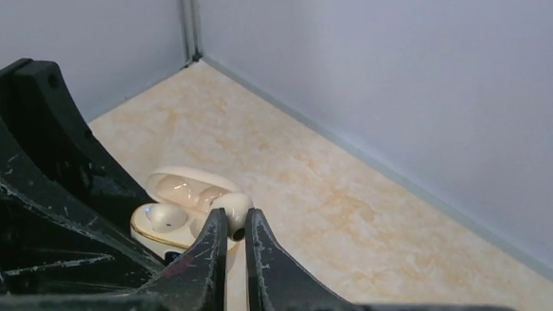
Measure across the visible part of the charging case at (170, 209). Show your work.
Physical span ≈ 4.7 cm
Edge pixels: (139, 242), (207, 171)
Span in pixels = √((207 − 139)² + (242 − 171)²) = 98 px
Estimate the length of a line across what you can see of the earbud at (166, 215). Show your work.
Physical span ≈ 1.6 cm
Edge pixels: (151, 221), (184, 210)
Span in pixels = √((184 − 151)² + (221 − 210)²) = 35 px
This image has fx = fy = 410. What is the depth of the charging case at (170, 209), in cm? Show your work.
Distance from the camera = focal length × physical span ÷ span in pixels = 410 × 4.7 ÷ 98 = 19.7 cm
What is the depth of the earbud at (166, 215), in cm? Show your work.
Distance from the camera = focal length × physical span ÷ span in pixels = 410 × 1.6 ÷ 35 = 18.7 cm
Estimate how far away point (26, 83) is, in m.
0.18
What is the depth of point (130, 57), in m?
0.80
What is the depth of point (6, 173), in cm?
15.9
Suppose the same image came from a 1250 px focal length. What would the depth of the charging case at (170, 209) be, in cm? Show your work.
Distance from the camera = focal length × physical span ÷ span in pixels = 1250 × 4.7 ÷ 98 = 59.9 cm
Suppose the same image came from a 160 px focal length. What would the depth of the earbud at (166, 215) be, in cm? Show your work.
Distance from the camera = focal length × physical span ÷ span in pixels = 160 × 1.6 ÷ 35 = 7.3 cm
